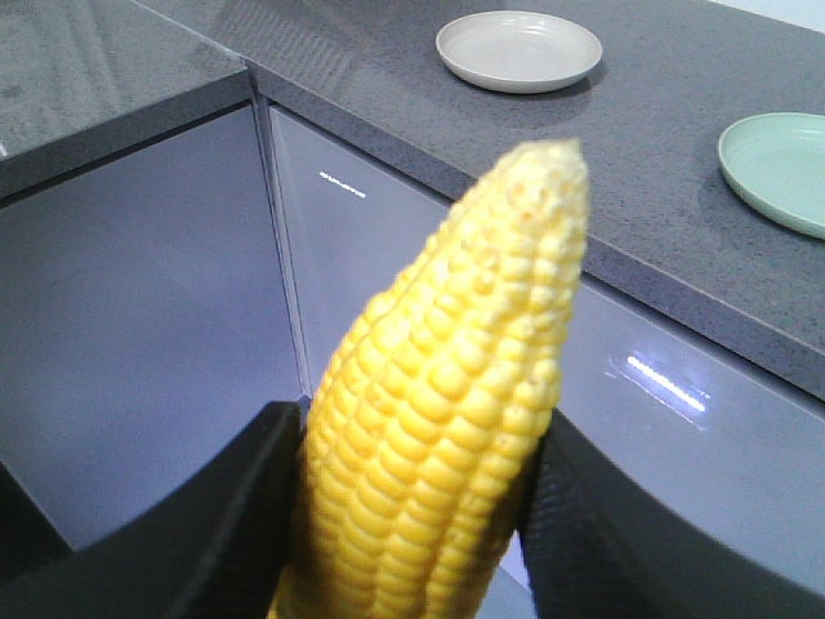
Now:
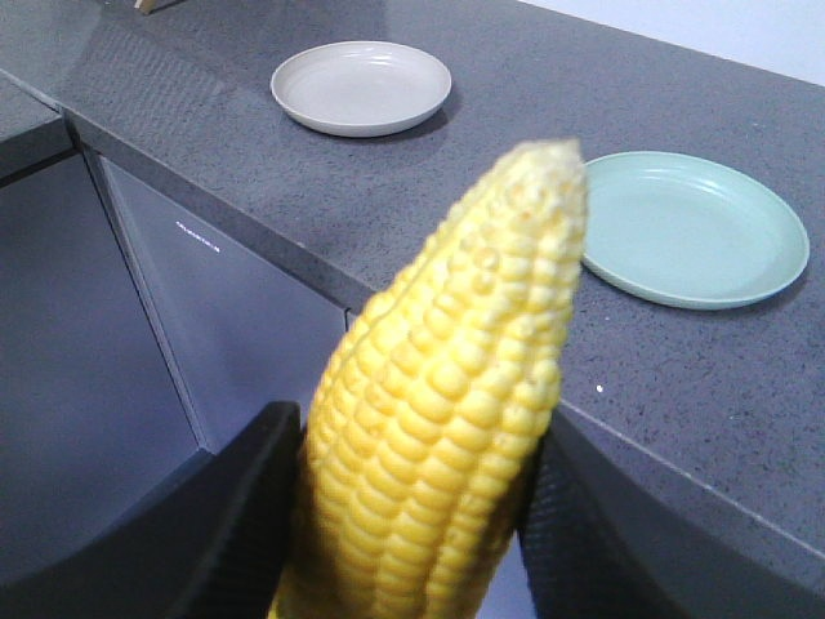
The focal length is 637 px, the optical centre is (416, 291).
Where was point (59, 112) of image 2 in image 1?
[244, 65]
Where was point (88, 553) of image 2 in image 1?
on the gripper
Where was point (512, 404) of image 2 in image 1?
moved
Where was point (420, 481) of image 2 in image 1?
moved
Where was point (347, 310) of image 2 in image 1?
hidden
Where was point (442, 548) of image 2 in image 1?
moved
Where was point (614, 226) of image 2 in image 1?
[769, 176]
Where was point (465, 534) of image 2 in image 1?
moved
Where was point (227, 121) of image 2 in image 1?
[396, 77]
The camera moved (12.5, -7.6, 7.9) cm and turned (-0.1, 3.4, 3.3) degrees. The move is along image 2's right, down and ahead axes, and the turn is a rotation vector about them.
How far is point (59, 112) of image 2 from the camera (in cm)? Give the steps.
In image 1: (244, 65)
Lens distortion: small
Without the rotation = (244, 65) rotated by (0.1, -3.4, -3.3) degrees = (190, 71)
Parallax in x = 190 - 59 = 131 px
Pixels from centre = 190 - 416 = -226 px
Depth = (focal length * move right - pixels from centre * move ahead) / parallax = (637 * 12.5 - (-226) * 7.9) / 131 = (7962.5 - (-1785.4)) / 131 = 9747.9 / 131 = 74.4 cm
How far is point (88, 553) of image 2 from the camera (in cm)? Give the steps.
In image 1: it moves with the camera, so can't triangulate
Depth by eye: about 6.9 cm
